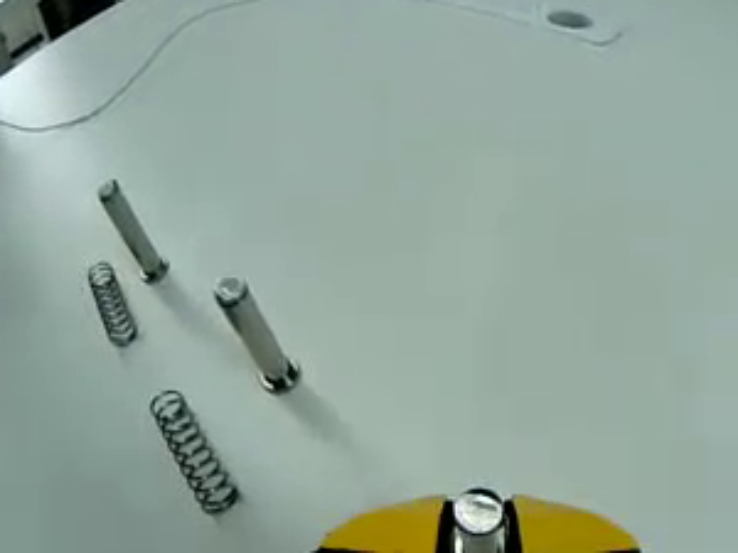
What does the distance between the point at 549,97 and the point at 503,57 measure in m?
0.07

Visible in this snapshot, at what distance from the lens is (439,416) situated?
18.6 centimetres

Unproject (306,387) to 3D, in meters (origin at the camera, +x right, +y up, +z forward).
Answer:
(-0.026, -0.044, 0.204)

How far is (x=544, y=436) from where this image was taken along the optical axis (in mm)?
173

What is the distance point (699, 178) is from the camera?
0.24 metres

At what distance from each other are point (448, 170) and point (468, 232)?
49 mm

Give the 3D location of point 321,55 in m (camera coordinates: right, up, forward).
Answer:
(-0.045, 0.179, 0.398)

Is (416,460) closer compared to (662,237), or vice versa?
(416,460)

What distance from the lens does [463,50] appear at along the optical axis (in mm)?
370

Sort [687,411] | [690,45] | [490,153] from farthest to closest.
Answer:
[690,45]
[490,153]
[687,411]

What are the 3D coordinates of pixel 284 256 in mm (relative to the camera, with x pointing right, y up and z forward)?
(-42, 9, 253)

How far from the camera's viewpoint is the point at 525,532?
0.09 m

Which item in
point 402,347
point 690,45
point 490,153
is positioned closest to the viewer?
point 402,347

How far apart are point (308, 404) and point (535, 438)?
0.286ft

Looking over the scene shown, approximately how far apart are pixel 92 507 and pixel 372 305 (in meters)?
0.15

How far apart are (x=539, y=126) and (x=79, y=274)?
0.29m

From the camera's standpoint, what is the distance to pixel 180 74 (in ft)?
1.40

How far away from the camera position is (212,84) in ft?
1.30

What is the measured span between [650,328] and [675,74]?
243mm

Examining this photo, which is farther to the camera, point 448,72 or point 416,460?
point 448,72

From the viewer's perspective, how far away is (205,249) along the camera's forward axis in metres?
0.27

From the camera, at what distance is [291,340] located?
0.22m

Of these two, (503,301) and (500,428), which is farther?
(503,301)
